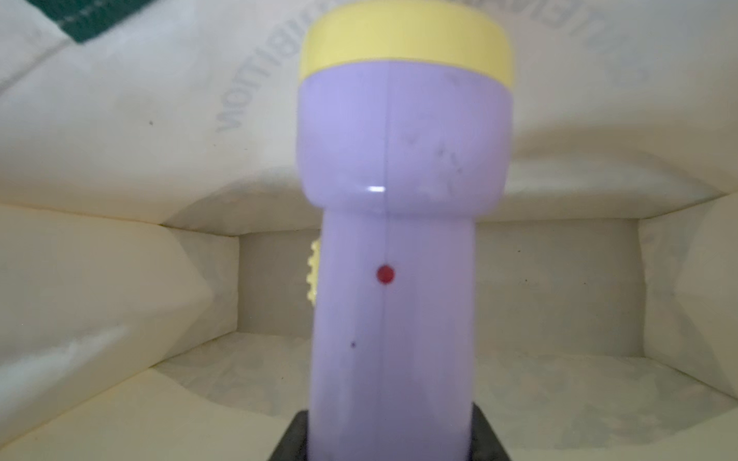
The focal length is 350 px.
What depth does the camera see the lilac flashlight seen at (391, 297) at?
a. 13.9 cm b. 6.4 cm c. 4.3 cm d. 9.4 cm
b.
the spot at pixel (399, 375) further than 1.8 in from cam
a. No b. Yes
b.
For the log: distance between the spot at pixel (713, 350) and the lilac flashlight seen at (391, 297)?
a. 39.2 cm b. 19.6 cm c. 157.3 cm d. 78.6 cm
b.
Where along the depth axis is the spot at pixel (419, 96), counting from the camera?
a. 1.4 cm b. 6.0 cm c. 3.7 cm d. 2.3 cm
b.
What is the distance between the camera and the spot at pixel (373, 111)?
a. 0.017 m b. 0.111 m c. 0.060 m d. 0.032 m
c.
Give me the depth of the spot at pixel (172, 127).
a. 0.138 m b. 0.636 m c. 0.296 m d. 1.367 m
a.
